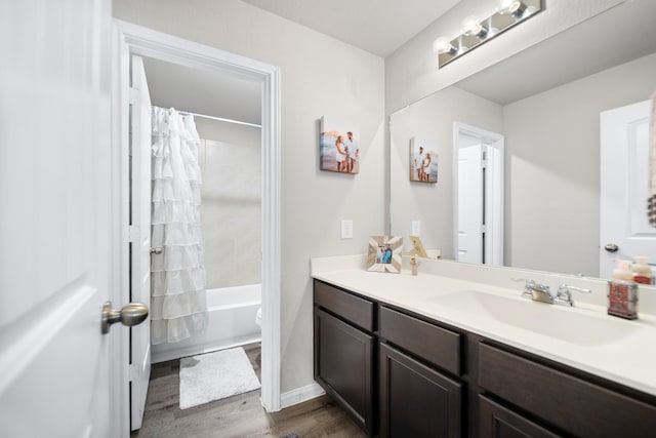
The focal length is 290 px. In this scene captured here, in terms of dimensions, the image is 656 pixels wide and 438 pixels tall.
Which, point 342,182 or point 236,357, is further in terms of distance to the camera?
point 236,357

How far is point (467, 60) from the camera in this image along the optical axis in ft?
5.34

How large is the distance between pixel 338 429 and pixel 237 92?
263 cm

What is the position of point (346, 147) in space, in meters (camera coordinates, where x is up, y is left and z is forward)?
(0.49, -0.13, 1.97)

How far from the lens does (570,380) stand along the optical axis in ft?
2.35

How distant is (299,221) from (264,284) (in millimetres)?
450

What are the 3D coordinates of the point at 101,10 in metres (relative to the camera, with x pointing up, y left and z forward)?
(0.40, 0.44, 0.55)

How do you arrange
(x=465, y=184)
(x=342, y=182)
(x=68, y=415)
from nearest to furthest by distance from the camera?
(x=68, y=415), (x=465, y=184), (x=342, y=182)

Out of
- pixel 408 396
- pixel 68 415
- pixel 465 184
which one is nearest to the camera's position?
pixel 68 415

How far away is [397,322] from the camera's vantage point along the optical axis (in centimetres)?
123

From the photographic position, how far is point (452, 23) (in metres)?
1.70

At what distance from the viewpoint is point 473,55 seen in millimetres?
1604

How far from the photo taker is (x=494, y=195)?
5.08 ft

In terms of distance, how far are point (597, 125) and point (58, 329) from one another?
168 centimetres

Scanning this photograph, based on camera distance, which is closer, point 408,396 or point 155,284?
point 408,396

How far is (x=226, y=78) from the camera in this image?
230 centimetres

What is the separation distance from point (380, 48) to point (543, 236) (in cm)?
164

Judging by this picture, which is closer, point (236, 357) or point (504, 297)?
point (504, 297)

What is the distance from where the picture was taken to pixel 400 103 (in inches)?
81.7

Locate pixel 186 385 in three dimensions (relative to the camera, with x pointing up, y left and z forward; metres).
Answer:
(-1.17, 1.00, 2.02)

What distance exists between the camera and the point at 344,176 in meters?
2.01

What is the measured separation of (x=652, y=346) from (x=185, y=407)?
2.20m

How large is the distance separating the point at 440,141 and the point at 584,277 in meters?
1.05
